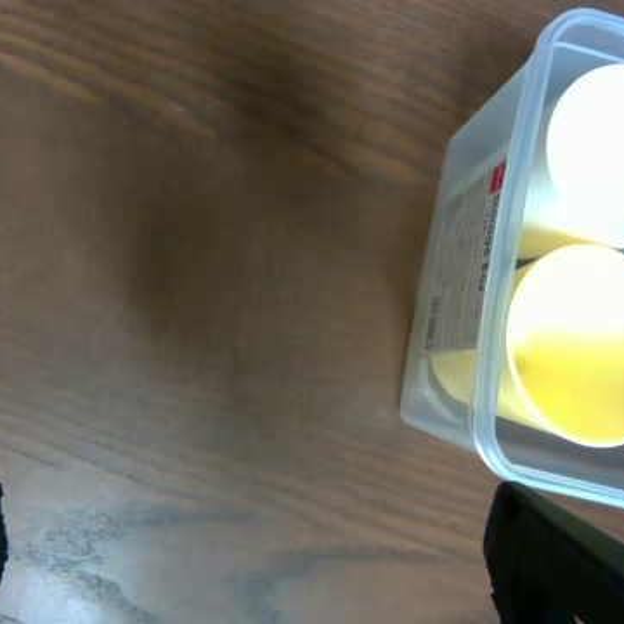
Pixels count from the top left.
For alignment with the yellow cup, what lateral step should the arm take?
(a) 0.154 m to the right (b) 0.154 m to the left
(a)

In the approach direction, what's the distance between the fingertips and the yellow cup?
(a) 0.136 m (b) 0.062 m (c) 0.029 m
(a)

